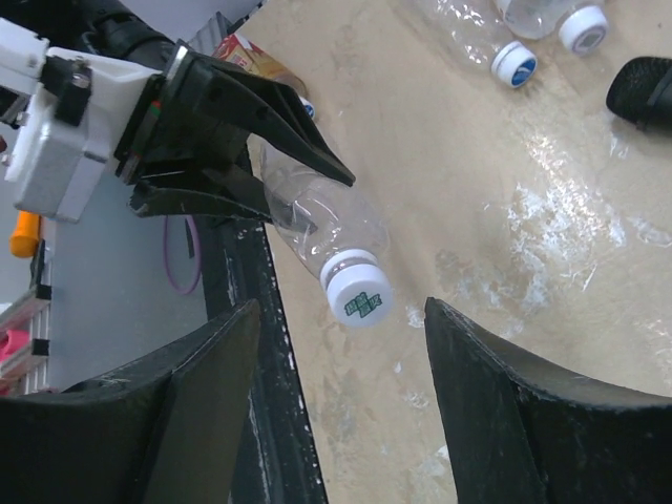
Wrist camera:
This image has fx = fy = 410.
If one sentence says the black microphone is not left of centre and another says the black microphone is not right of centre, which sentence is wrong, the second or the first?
the second
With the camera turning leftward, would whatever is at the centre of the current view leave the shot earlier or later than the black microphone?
later
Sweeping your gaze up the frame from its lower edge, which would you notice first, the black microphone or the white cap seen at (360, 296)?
the white cap
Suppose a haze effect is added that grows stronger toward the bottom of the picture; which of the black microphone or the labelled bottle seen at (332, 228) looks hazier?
the labelled bottle
